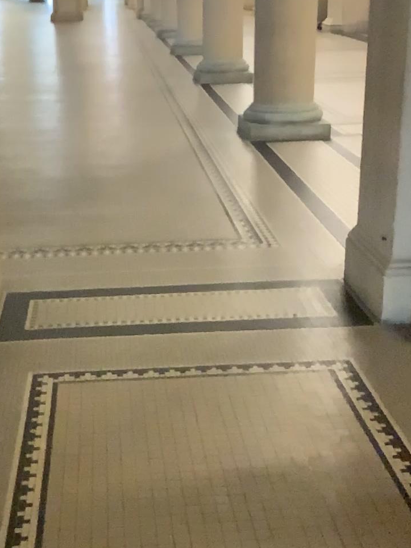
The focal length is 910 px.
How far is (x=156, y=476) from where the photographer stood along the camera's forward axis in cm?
273

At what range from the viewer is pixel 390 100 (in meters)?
3.88

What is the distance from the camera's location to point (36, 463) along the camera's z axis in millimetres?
2792

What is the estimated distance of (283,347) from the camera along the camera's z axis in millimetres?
3638

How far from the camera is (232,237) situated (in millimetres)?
5010

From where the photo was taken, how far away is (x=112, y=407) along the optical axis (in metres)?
3.16

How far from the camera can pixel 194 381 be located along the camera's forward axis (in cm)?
336

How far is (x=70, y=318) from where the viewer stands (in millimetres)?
3939

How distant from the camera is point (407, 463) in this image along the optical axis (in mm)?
2774
